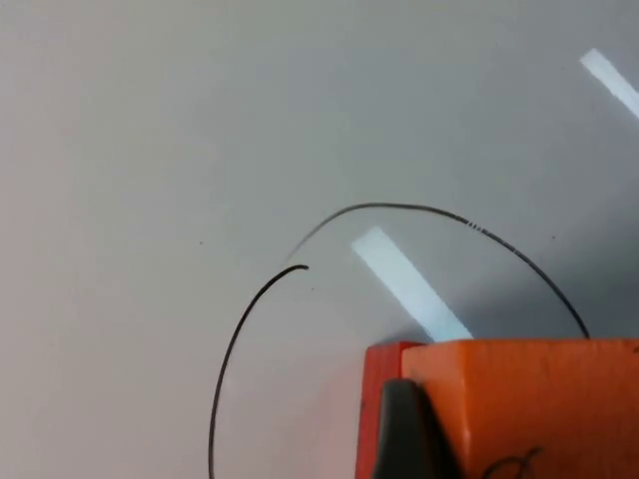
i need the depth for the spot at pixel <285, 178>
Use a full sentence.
The spot at pixel <285, 178> appears at a camera distance of 0.206 metres.
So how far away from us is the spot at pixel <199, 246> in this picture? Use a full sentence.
The camera sees the spot at pixel <199, 246> at a depth of 0.199 metres.
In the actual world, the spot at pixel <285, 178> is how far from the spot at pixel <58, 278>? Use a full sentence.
The distance of the spot at pixel <285, 178> from the spot at pixel <58, 278> is about 0.079 metres.
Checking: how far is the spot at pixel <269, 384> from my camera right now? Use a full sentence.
The distance between the lens and the spot at pixel <269, 384> is 0.192 metres.
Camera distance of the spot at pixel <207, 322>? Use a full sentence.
The range from the camera to the spot at pixel <207, 322> is 0.194 metres.
